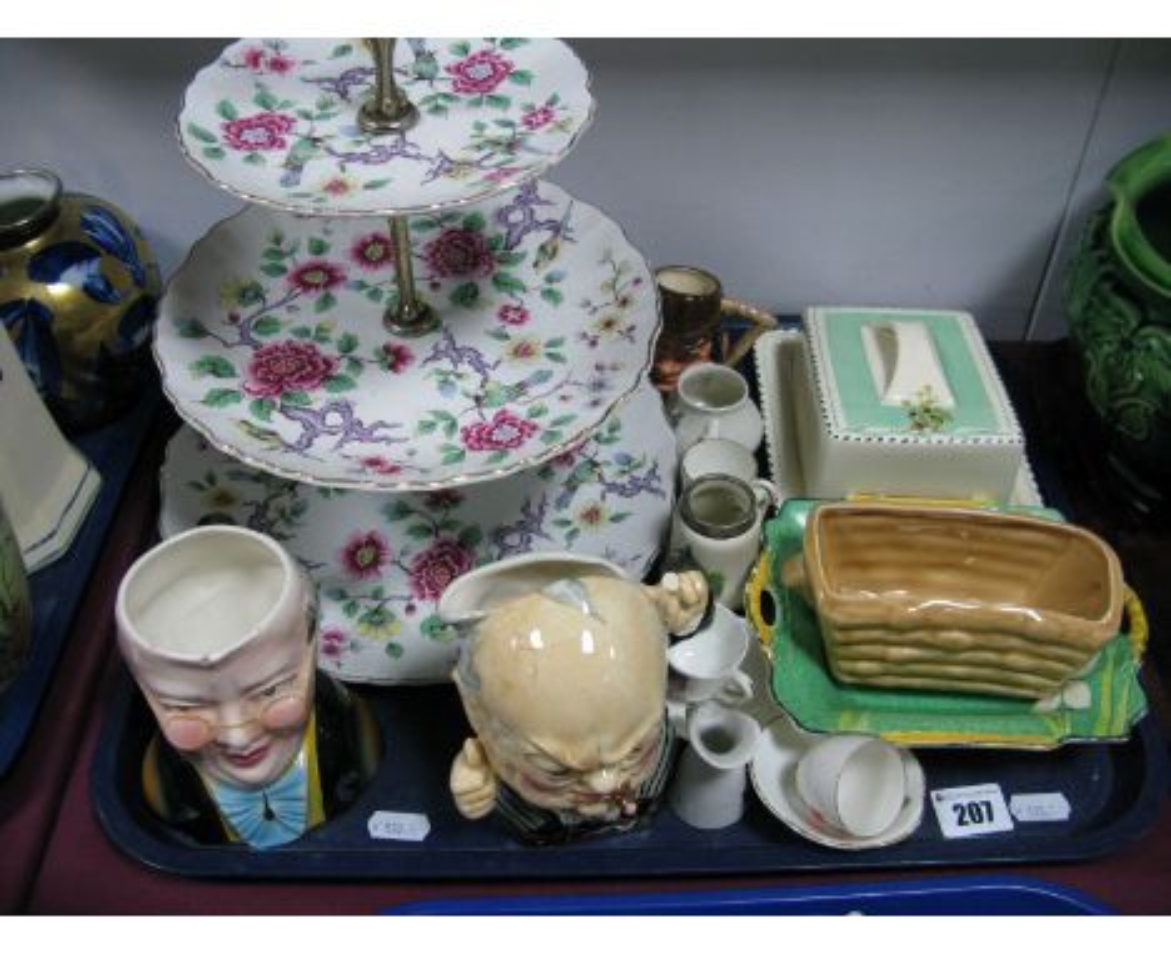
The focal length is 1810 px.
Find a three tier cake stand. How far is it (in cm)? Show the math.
Location: (406, 331)
Opposite edges: (361, 41), (446, 671)
Apparent size = sqrt((446 - 361)^2 + (671 - 41)^2) = 636 px
Actual size: about 29.8 cm
Depth = focal length * actual size / apparent size = 1810 * 29.8 / 636 = 84.8 cm
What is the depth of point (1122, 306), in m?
0.887
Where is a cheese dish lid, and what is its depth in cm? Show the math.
Location: (907, 376)
Opposite edges: (806, 346), (1014, 414)
Apparent size = sqrt((1014 - 806)^2 + (414 - 346)^2) = 219 px
Actual size: about 11.2 cm
Depth = focal length * actual size / apparent size = 1810 * 11.2 / 219 = 92.6 cm
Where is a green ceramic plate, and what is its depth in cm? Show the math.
Location: (924, 709)
Opposite edges: (754, 624), (1124, 734)
Apparent size = sqrt((1124 - 754)^2 + (734 - 624)^2) = 386 px
Actual size: about 17.9 cm
Depth = focal length * actual size / apparent size = 1810 * 17.9 / 386 = 83.9 cm
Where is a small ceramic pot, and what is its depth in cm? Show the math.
Location: (724, 531)
Opposite edges: (719, 476), (731, 609)
Apparent size = sqrt((731 - 719)^2 + (609 - 476)^2) = 134 px
Actual size: about 6.5 cm
Depth = focal length * actual size / apparent size = 1810 * 6.5 / 134 = 87.8 cm
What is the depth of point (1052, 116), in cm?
97.4
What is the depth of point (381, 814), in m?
0.841
